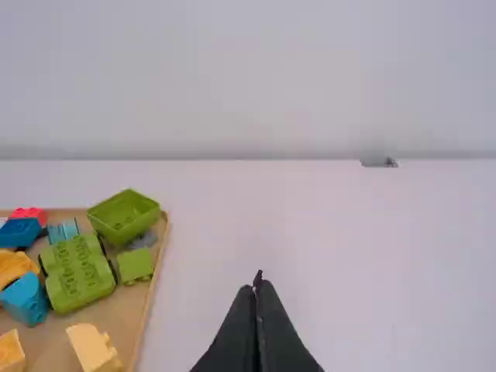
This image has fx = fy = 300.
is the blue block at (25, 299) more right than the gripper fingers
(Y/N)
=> N
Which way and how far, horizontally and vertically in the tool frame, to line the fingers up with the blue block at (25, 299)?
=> Shift 20.5 cm left and 13.3 cm down.
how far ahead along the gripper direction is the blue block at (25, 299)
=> 12.6 cm more.
